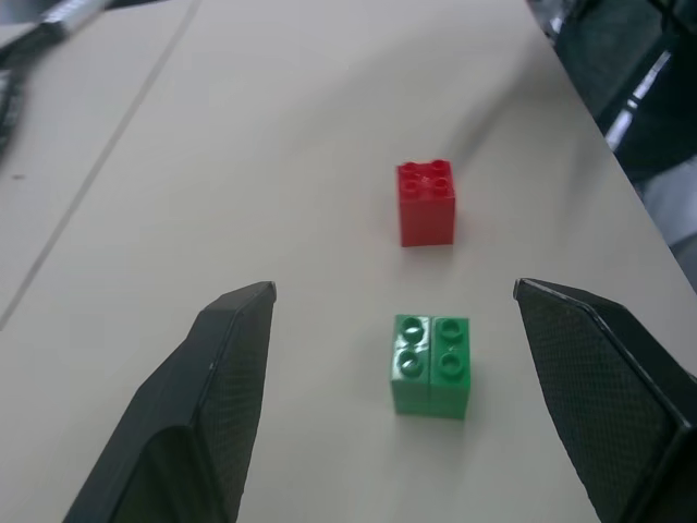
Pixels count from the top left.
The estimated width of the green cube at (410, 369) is 1.5 cm.
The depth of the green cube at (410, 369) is 16.8 cm.
